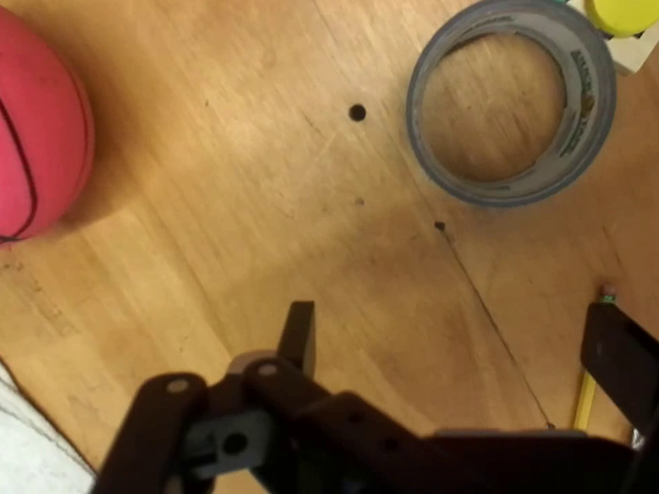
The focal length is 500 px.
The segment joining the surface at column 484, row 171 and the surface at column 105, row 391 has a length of 27.4 centimetres.
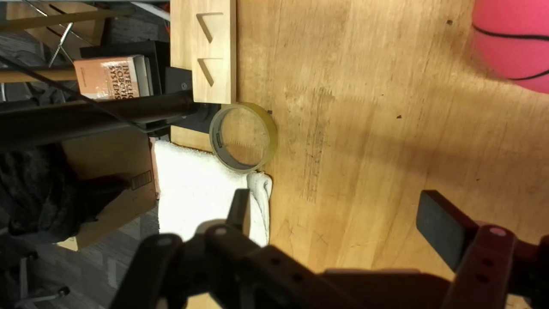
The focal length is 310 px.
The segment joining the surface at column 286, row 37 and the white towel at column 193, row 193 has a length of 24.3 centimetres.
